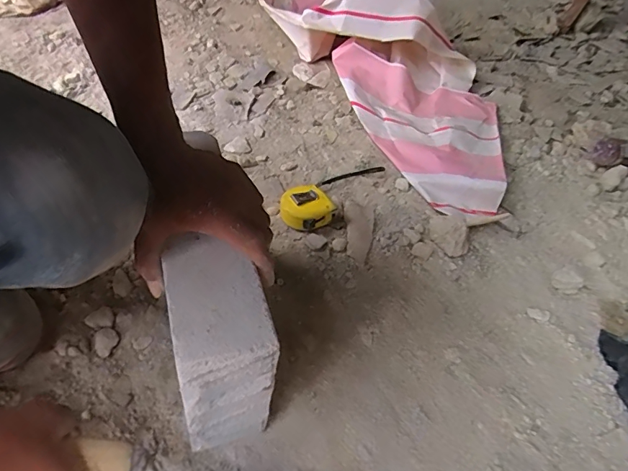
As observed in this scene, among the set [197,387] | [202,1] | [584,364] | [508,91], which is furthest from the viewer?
[202,1]

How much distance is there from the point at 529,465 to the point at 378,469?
16.8cm

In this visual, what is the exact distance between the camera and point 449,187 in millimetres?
721

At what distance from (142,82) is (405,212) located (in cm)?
46.6

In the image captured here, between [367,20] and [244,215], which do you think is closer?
[244,215]

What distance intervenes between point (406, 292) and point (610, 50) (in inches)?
42.61

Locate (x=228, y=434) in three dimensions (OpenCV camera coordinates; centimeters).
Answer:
(-8.4, 19.5, 42.7)

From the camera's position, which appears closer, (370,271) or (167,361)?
(167,361)

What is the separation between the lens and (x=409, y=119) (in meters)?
0.880

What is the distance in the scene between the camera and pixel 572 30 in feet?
4.033

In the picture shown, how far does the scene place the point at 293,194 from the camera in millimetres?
657

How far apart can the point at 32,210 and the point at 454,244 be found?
0.551 meters

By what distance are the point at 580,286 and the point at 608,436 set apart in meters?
0.211

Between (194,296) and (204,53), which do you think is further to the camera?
(204,53)

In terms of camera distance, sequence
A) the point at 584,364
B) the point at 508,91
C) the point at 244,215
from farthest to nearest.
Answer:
the point at 508,91
the point at 584,364
the point at 244,215

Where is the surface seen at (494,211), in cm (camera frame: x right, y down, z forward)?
(29.4, -3.9, 71.8)

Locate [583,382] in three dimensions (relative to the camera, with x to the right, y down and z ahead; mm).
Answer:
(331, 181, 548)

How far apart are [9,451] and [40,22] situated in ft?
3.576

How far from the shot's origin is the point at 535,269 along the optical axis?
0.662 metres

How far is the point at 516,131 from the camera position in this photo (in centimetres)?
89.5

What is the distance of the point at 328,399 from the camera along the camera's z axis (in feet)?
1.645

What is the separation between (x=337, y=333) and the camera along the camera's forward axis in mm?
556

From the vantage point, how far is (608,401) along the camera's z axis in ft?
1.753
